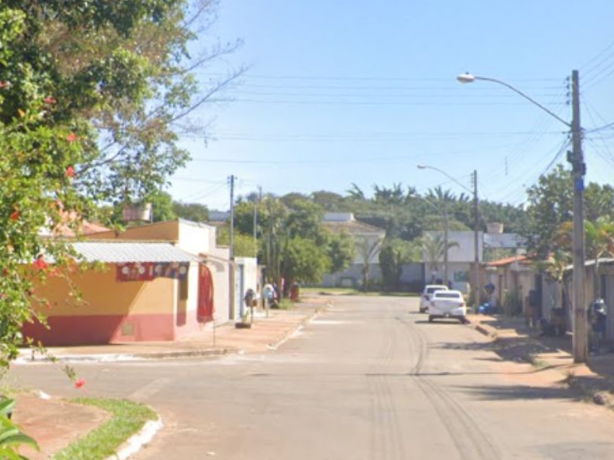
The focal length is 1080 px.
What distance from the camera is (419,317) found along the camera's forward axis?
53.2m

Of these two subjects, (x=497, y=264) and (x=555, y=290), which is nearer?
(x=555, y=290)

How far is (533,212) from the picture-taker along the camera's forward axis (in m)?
49.5

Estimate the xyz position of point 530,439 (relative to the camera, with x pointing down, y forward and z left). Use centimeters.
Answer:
(269, 1373, -286)

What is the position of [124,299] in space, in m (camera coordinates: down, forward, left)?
(1.98, 30.95, 5.23)

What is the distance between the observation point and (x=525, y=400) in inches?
732

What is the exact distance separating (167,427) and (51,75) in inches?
200

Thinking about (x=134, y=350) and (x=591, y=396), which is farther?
(x=134, y=350)

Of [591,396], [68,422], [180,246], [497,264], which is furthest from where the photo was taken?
[497,264]

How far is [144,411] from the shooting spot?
15953 millimetres

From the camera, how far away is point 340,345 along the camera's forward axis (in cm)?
3246

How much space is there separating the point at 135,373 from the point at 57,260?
14.1 m

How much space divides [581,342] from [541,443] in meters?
12.1

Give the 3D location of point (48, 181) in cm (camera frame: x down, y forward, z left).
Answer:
(-41, 916, 218)

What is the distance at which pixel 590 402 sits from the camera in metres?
18.4

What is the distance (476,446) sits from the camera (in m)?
13.1

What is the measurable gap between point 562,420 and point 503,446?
3.12 meters

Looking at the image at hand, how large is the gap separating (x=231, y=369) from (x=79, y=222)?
1473cm

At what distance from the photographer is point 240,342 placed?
3302 cm

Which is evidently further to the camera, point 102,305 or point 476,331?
point 476,331

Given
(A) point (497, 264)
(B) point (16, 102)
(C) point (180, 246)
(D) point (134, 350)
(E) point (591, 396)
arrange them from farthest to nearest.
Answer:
(A) point (497, 264)
(C) point (180, 246)
(D) point (134, 350)
(E) point (591, 396)
(B) point (16, 102)

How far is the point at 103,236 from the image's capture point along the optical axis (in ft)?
107

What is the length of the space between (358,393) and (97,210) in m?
9.84
